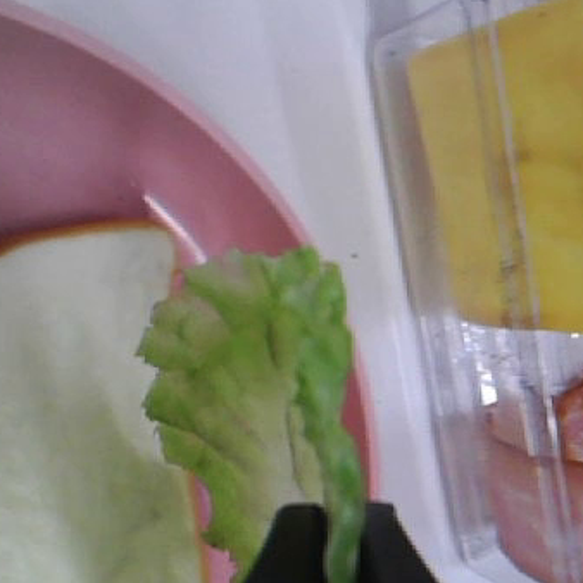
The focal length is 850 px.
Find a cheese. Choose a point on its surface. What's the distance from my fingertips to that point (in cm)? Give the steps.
Where the fingertips would meet: at (329, 565), depth ~ 12.1 cm
Cheese: at (576, 237), depth ~ 21.3 cm
Forward = object depth - fingertip depth = 21.3 - 12.1 = 9.2 cm
Right of the fingertips ~ 6.2 cm
Down from the fingertips ~ -5.8 cm
Distance = sqrt(forward**2 + right**2 + down**2) = sqrt(9.2**2 + 6.2**2 + (-5.8)**2) = 12.5 cm
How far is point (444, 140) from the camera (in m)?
0.242
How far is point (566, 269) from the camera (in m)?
0.218
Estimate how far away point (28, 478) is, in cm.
16.9
